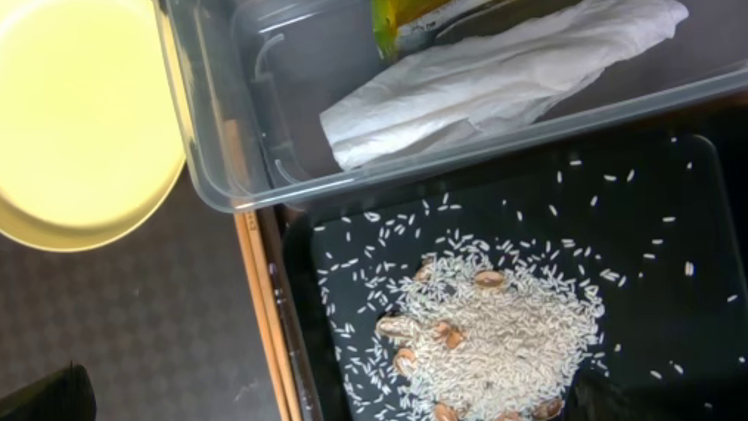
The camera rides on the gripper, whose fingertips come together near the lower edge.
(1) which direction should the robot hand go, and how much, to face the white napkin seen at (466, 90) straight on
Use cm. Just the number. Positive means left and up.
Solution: -7.9, 3.3
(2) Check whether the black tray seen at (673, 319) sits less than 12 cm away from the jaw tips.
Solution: no
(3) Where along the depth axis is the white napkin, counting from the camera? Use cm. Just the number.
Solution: 26.7
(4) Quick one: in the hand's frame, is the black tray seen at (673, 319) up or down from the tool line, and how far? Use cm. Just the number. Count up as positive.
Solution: -9.3
